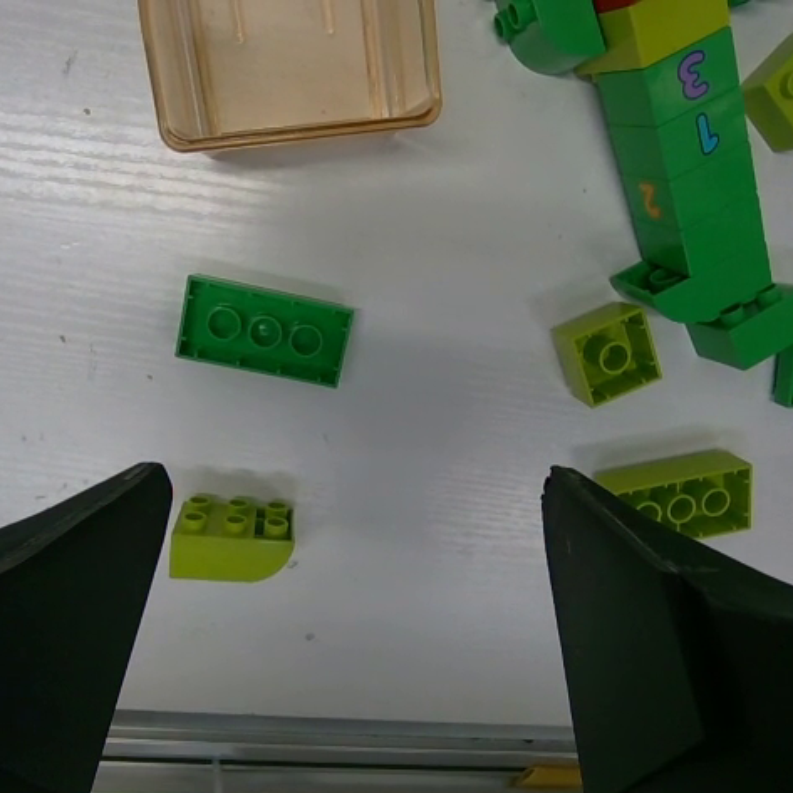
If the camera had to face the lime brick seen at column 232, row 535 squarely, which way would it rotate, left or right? left
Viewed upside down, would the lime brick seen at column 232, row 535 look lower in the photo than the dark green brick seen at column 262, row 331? no
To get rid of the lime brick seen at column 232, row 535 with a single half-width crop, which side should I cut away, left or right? left
